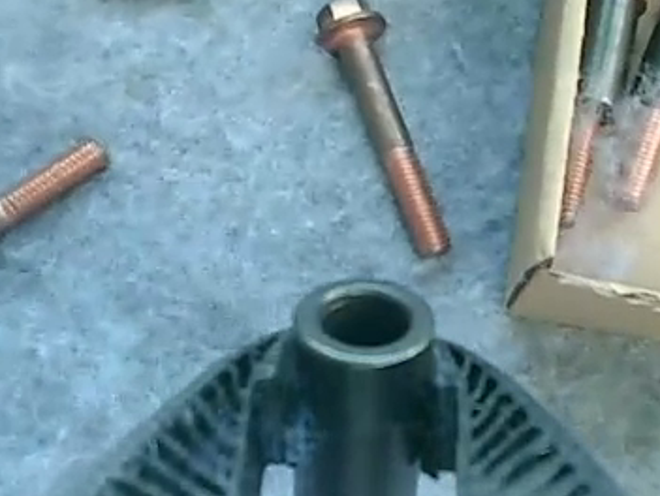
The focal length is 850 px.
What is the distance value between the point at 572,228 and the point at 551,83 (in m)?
0.046

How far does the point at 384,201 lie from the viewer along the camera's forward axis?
0.228 metres

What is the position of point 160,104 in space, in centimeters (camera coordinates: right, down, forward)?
(-4.7, -4.0, 24.0)

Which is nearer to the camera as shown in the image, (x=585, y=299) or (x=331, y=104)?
(x=585, y=299)

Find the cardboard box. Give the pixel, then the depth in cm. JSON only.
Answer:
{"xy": [570, 31], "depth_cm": 18.1}

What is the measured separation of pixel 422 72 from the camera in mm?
238

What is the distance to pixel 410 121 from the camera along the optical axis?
0.768 feet

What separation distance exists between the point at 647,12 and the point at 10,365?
0.649 ft

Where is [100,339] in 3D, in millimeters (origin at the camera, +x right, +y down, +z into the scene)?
(-57, 23, 222)

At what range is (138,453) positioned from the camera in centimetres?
10.0

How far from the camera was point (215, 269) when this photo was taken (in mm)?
225

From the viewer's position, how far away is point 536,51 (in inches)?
9.21

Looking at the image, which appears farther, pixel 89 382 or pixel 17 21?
pixel 17 21

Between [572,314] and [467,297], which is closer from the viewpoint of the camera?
[572,314]

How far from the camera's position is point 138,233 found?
0.229 meters

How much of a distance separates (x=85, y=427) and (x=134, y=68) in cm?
9.8

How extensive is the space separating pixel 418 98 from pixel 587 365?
0.282 ft

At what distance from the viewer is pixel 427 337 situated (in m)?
0.115
